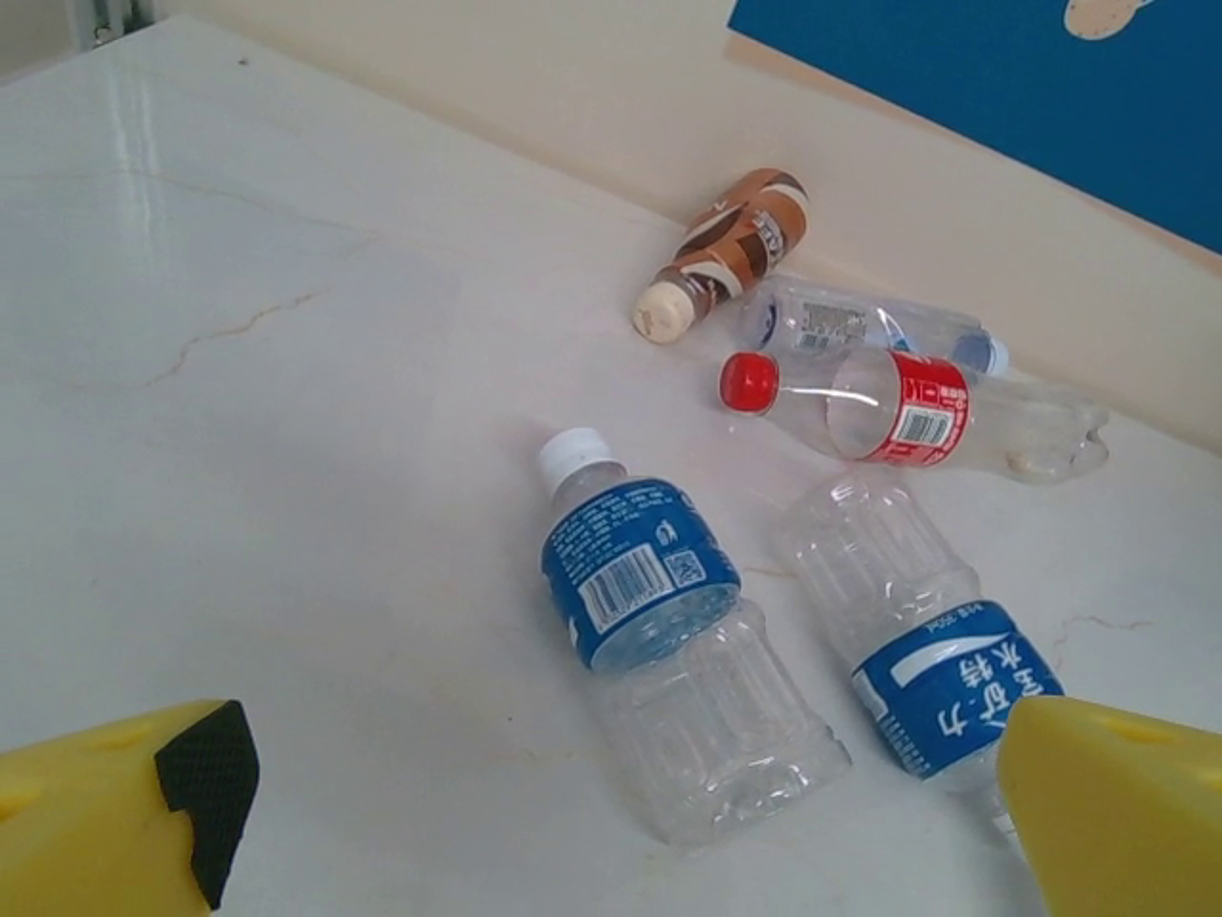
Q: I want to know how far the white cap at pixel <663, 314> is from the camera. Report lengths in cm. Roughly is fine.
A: Roughly 42 cm from the viewpoint.
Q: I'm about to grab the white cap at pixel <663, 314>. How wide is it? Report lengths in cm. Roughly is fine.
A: My estimate is 3 cm.
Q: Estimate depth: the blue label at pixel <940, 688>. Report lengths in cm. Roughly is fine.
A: 27 cm from the camera.
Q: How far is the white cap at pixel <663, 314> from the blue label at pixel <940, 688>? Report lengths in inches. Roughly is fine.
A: Straight line: 9 in.
